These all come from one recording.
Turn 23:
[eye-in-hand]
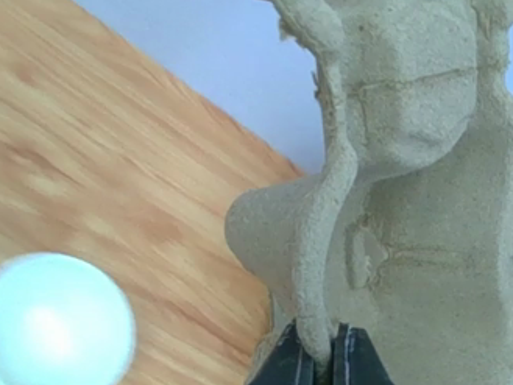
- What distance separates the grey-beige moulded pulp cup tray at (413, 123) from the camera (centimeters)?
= 13.3
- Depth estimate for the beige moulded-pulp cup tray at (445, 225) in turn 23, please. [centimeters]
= 17.3
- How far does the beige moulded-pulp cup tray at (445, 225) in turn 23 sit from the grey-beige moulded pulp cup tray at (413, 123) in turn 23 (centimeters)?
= 4.9
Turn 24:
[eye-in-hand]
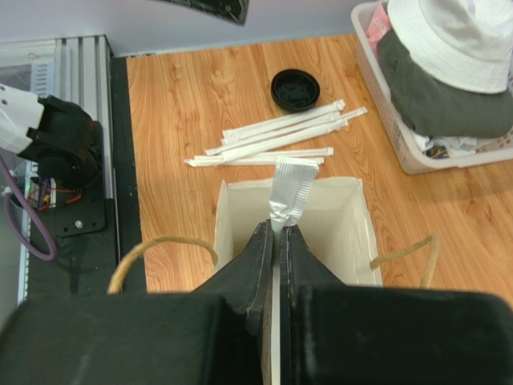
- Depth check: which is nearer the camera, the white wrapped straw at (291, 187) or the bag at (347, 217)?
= white wrapped straw
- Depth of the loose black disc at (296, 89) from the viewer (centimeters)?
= 64.8
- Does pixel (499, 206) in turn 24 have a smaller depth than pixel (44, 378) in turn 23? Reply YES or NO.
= NO
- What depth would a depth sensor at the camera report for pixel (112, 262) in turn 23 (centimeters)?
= 53.4
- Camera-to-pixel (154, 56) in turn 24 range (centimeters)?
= 68.5
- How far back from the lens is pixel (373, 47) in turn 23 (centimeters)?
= 12.9
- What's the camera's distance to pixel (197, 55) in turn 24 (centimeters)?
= 69.0
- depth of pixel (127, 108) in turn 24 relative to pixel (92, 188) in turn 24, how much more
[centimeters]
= 8.7
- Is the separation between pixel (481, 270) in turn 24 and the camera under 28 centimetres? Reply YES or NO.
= NO
